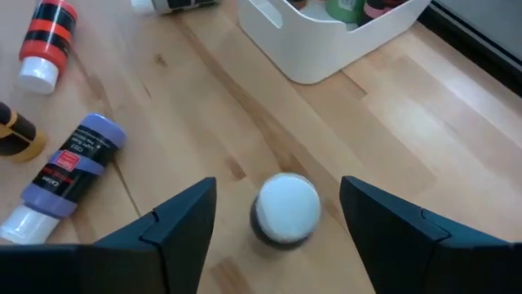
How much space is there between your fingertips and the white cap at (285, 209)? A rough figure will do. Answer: 1 cm
